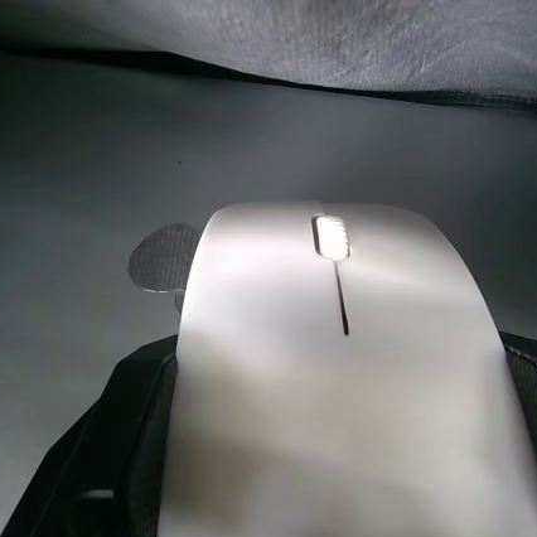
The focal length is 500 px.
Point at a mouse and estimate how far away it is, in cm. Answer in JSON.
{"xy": [351, 460], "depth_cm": 6.9}
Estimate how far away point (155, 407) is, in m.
0.070
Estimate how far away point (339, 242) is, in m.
0.097
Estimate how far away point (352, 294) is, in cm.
8.8
